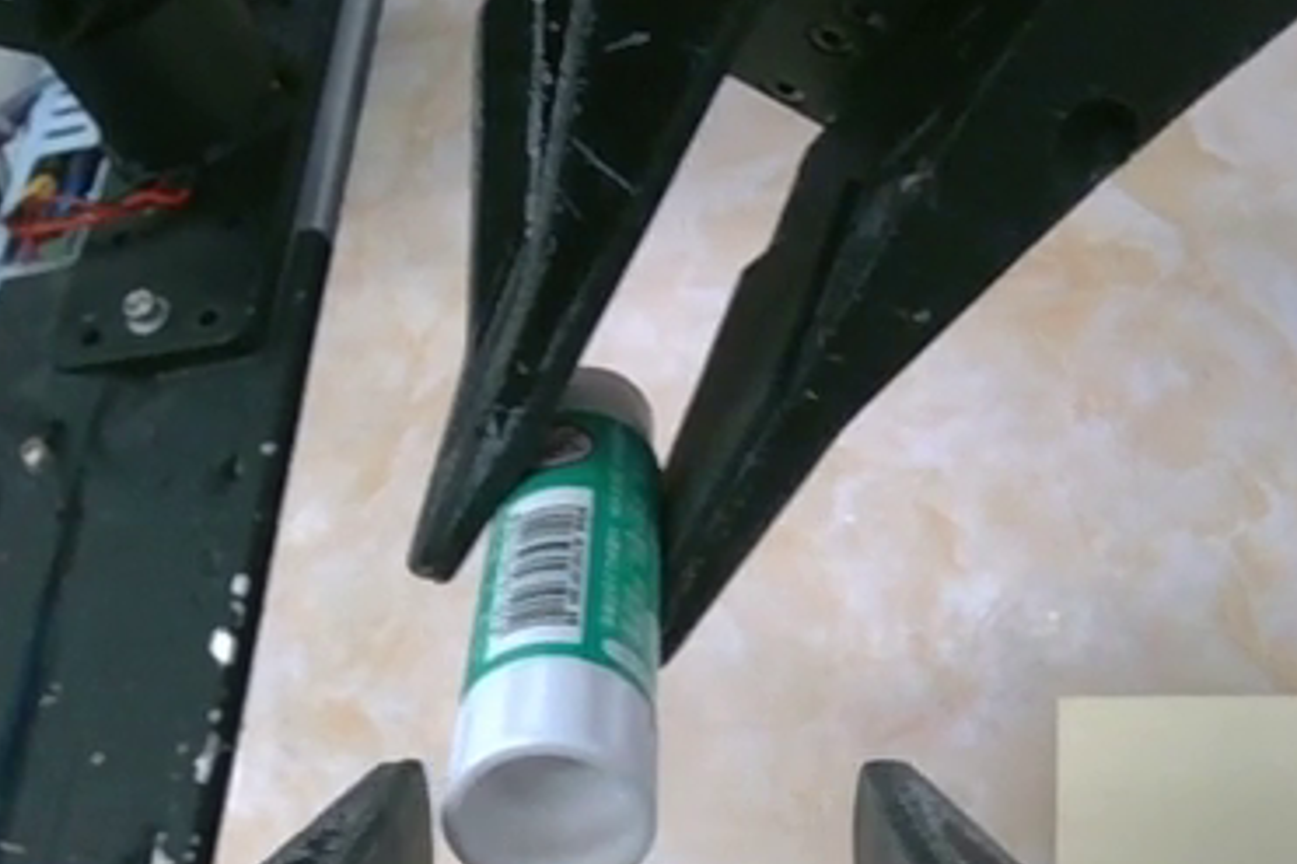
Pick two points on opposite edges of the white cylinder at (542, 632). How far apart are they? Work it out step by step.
Actual size ≈ 1.8 cm
Opposite edges: (473, 631), (659, 635)
Size in the image = √((659 - 473)² + (635 - 631)²) = 186 px
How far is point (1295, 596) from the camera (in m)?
0.327
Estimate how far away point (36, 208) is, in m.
0.504
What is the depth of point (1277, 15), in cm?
13.3
